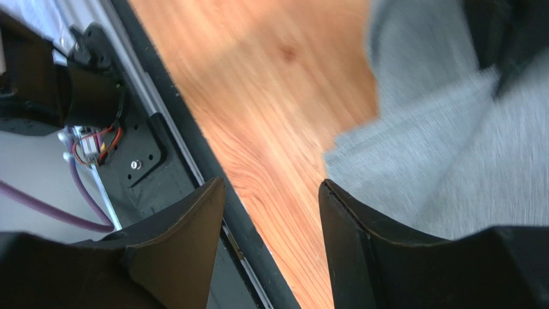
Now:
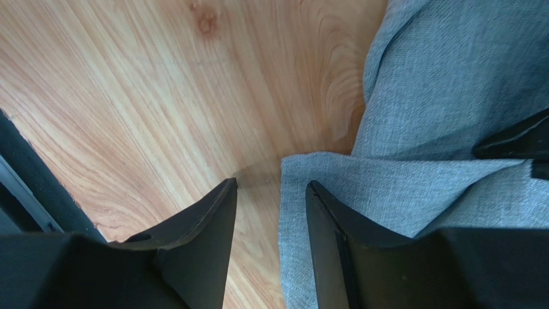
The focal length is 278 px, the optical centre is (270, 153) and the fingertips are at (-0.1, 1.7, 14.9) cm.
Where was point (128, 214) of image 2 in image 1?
[252, 177]
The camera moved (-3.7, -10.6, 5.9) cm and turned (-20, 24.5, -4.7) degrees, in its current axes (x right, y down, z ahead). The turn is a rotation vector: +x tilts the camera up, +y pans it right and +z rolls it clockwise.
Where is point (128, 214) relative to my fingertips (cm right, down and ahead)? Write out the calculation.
In image 1: (252, 177)
Lens distortion: small
Corrected for the turn = (252, 177) rotated by (20, -24.5, 4.7) degrees = (119, 66)
Shift in y = 66 - 214 = -148 px
Pixels from centre = 66 - 153 = -87 px
Depth = (focal length * move down - pixels from centre * move ahead) / shift = (278 * (-10.6) - (-87) * 5.9) / (-148) = (-2946.8 - (-513.3)) / (-148) = -2433.5 / (-148) = 16.4 cm
Right of the camera ≈ -8.5 cm
Down from the camera ≈ 3.6 cm
From the fingertips = (right, down, depth) - fingertips = (-8.5, 3.6, 16.4) - (-0.1, 1.7, 14.9) = (-8.4, 1.9, 1.5) cm
Between the fingers? no
